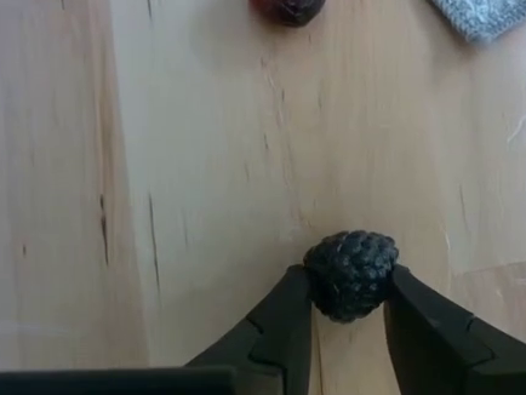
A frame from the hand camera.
How close are the fingertips to the cloth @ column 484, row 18, distance-wise? In inches, please.
4.0 inches.

how far the dark berry @ column 349, row 262 from gripper fingers
In inches, please.
0.4 inches.

